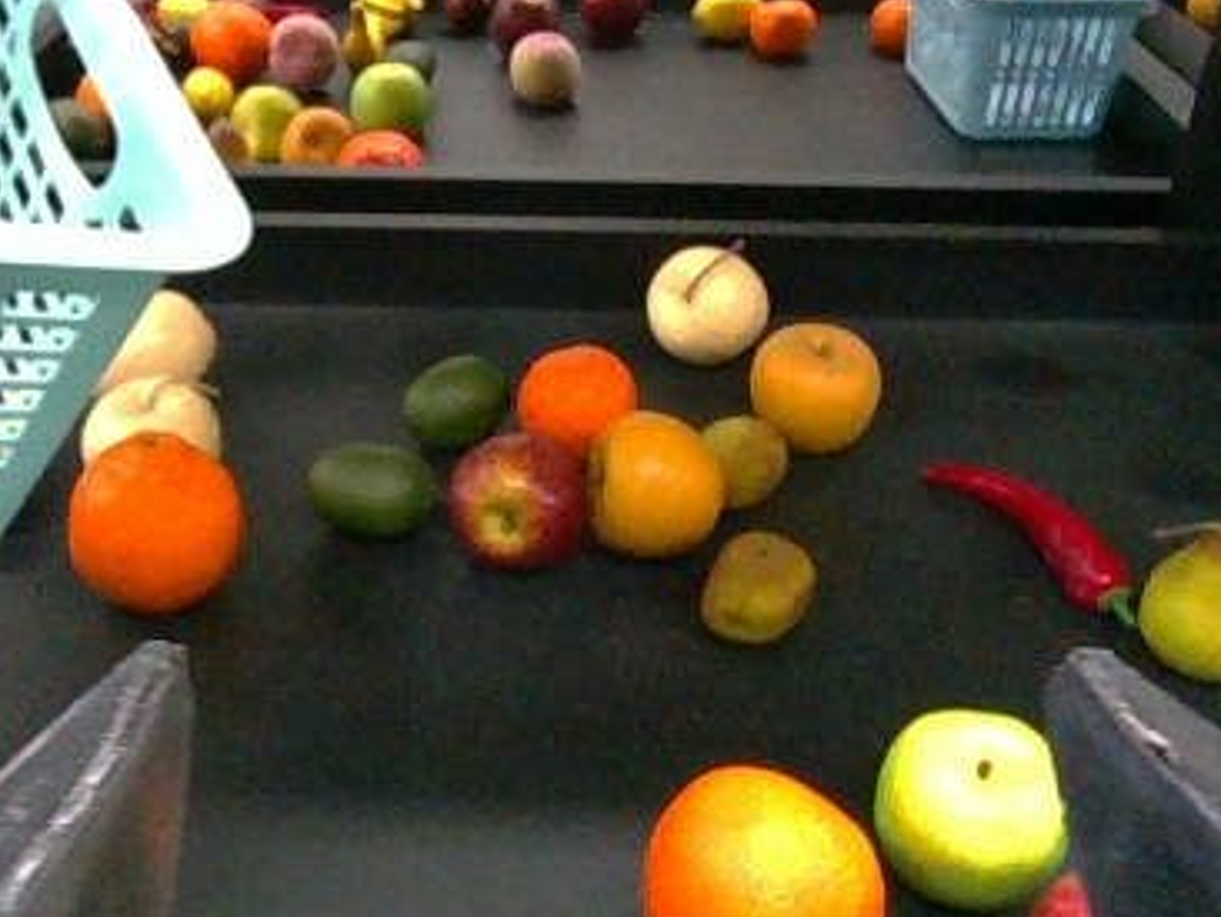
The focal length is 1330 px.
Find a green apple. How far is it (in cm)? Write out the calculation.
Pixel: (972, 801)
Edge pixels: (970, 711), (970, 908)
Size in the image = 908 - 711 = 197 px
True size ≈ 8.3 cm
Distance = focal length · true size / size in the image = 1330 · 8.3 / 197 = 56.0 cm
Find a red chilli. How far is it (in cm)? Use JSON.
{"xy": [1082, 558], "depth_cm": 75.5}
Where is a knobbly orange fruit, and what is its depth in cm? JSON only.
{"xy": [762, 885], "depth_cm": 50.4}
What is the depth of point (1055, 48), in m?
1.373
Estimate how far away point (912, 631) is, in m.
0.737
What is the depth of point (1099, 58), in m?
1.381
